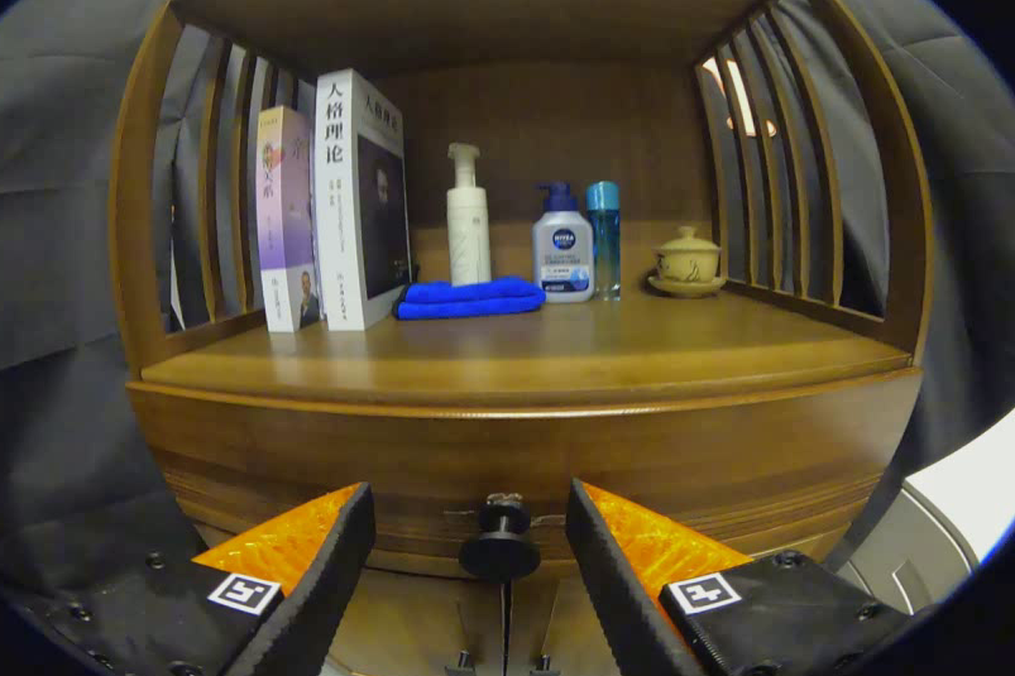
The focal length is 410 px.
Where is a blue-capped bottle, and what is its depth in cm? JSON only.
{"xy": [563, 245], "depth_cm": 39.5}
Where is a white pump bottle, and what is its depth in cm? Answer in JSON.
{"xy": [468, 216], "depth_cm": 41.6}
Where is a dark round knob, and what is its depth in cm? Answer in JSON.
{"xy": [499, 549], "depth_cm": 14.2}
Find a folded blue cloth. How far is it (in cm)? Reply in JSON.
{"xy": [469, 297], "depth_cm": 37.2}
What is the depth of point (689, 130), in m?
0.446
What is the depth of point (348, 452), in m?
0.197
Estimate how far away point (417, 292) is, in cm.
37.6
